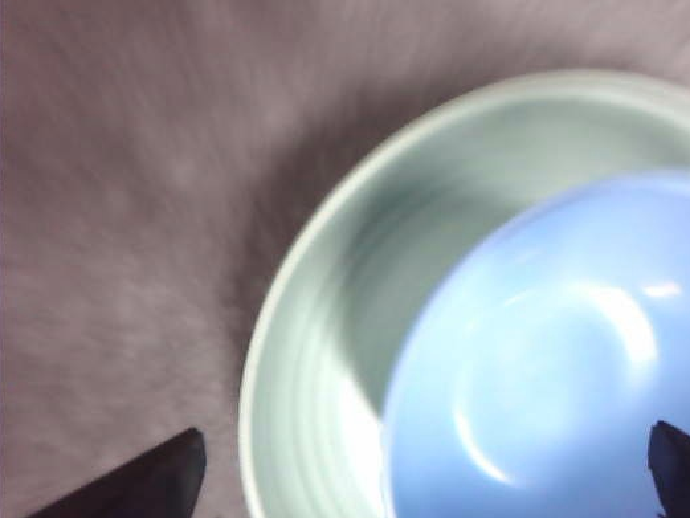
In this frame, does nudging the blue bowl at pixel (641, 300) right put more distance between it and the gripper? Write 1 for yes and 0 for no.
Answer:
1
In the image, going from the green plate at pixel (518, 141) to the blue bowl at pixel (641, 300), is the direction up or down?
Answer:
down
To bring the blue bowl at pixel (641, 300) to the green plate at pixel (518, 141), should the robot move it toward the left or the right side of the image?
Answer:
left
